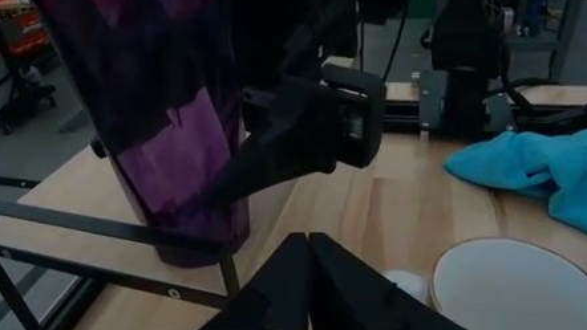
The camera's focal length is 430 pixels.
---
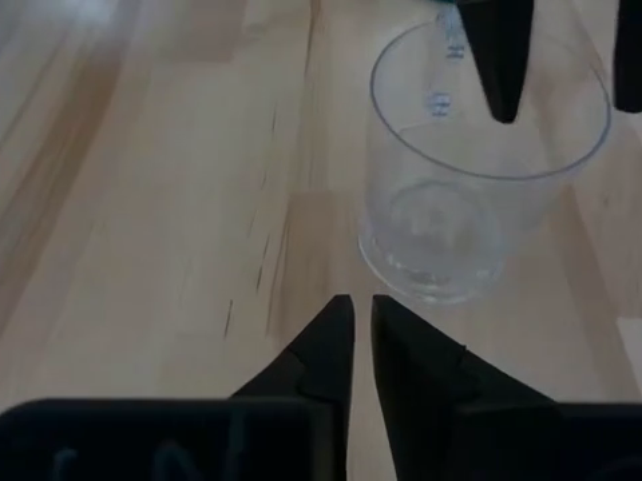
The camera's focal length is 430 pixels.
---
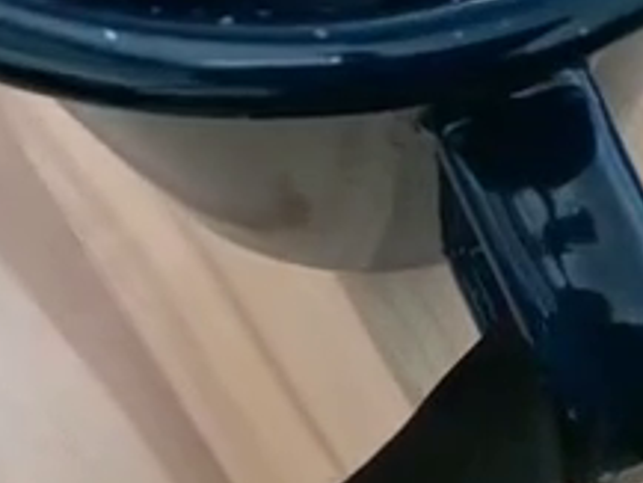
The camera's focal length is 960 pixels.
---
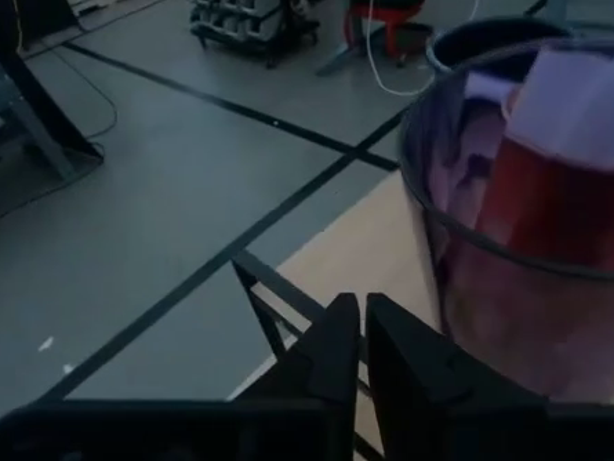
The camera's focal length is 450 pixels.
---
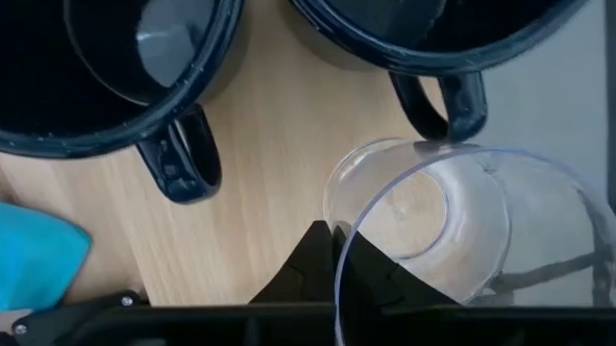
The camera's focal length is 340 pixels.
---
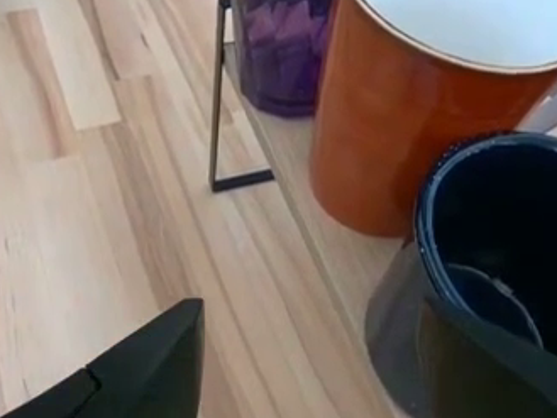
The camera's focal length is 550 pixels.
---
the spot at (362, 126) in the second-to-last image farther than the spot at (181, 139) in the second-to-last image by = 67 mm.
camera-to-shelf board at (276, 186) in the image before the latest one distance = 188 mm.
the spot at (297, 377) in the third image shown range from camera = 301 mm.
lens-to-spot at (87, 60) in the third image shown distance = 70 mm.
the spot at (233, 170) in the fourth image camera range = 2148 mm.
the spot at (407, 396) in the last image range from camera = 226 mm.
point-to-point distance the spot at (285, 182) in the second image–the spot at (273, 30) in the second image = 133 mm.
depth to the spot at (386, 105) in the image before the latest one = 184 mm.
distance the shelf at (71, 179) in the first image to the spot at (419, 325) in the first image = 330 mm.
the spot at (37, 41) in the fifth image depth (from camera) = 136 mm.
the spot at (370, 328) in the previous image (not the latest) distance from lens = 68 mm.
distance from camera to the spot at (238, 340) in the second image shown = 172 mm.
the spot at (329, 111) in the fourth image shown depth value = 2392 mm.
